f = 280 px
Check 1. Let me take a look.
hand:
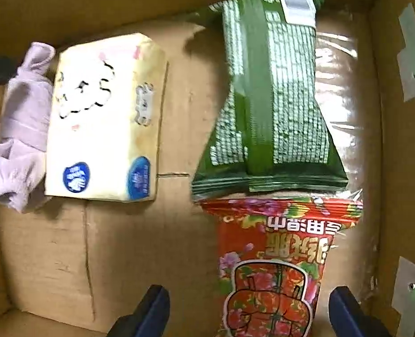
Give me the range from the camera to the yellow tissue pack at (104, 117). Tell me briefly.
It's roughly 137 millimetres from the lens.

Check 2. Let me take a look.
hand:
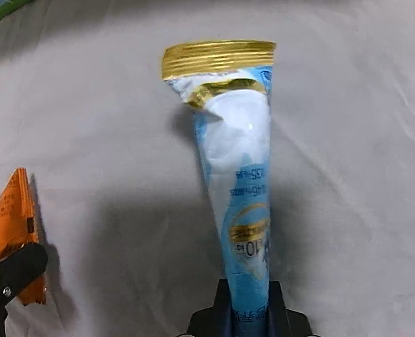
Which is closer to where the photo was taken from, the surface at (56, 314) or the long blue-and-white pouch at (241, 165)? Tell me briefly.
Pretty sure it's the long blue-and-white pouch at (241, 165).

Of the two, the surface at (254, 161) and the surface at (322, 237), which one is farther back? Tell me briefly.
The farther one is the surface at (322, 237).

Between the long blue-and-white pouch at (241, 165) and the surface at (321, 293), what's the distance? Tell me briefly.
About 79 millimetres, straight-line.

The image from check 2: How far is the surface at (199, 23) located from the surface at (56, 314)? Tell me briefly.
200 millimetres

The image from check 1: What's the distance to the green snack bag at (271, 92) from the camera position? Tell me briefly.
Maybe 114 millimetres.

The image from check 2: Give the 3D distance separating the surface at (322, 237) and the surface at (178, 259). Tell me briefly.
I get 69 millimetres.

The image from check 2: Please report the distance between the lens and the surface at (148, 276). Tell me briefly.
134 millimetres from the camera.

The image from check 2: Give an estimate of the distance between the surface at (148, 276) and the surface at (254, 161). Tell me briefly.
Best guess: 90 millimetres.

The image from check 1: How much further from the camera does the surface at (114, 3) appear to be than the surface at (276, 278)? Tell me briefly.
34 millimetres farther.

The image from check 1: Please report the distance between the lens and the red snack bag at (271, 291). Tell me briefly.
124 millimetres, roughly.

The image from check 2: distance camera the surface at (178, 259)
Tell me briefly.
Maybe 129 millimetres.

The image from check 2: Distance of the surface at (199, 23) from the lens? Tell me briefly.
It's 122 millimetres away.

